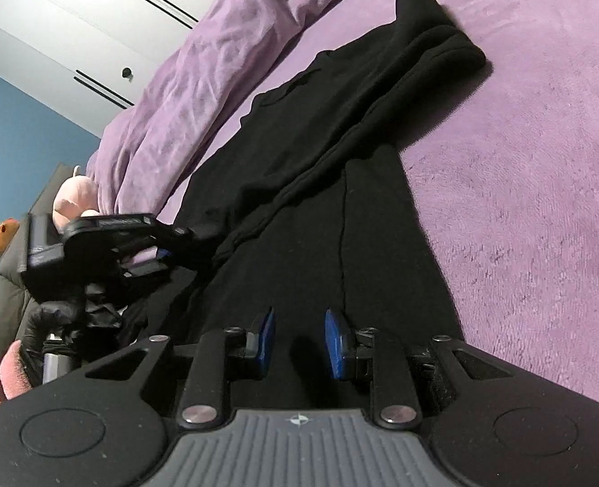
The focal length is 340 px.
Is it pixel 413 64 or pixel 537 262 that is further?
pixel 413 64

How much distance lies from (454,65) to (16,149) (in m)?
2.68

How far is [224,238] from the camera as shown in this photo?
0.29 metres

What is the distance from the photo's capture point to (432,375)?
0.08 m

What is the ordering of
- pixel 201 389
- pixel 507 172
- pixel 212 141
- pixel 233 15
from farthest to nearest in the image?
pixel 212 141 → pixel 233 15 → pixel 507 172 → pixel 201 389

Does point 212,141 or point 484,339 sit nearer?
point 484,339

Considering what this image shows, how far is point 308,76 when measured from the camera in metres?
0.34

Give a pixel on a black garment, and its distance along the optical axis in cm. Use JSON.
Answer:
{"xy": [317, 183], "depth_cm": 21.3}

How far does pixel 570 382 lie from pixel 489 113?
0.13 meters

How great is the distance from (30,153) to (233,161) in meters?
2.37

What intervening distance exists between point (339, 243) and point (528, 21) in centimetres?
18.4

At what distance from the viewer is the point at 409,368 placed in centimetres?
7.3

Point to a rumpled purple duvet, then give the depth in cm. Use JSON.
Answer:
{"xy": [213, 57], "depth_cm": 58.2}

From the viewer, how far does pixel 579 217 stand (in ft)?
0.30

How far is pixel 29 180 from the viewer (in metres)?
1.74

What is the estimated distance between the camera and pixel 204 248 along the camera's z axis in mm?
285

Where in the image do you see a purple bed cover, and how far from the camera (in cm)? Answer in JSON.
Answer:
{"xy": [543, 201], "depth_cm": 10.6}

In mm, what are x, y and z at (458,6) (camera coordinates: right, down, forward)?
(129, -192, 203)

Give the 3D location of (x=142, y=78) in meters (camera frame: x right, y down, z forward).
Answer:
(-1.120, -1.177, 2.026)

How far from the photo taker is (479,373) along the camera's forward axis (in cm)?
7.2
